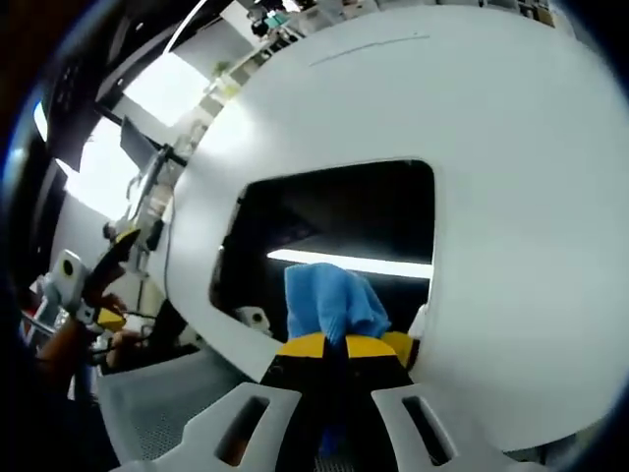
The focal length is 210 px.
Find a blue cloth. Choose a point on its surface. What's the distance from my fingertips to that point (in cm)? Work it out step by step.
Where the fingertips would meet: at (343, 325), depth ~ 12.8 cm
Blue cloth: at (330, 300), depth ~ 10.9 cm
Ahead = object depth - fingertip depth = 10.9 - 12.8 = -1.9 cm
Right of the fingertips ~ -0.9 cm
Down from the fingertips ~ -2.3 cm
Straight-line distance = sqrt(ahead**2 + right**2 + down**2) = sqrt((-1.9)**2 + (-0.9)**2 + (-2.3)**2) = 3.1 cm
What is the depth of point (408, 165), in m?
0.145
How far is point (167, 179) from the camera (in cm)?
85.4
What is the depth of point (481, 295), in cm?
9.6
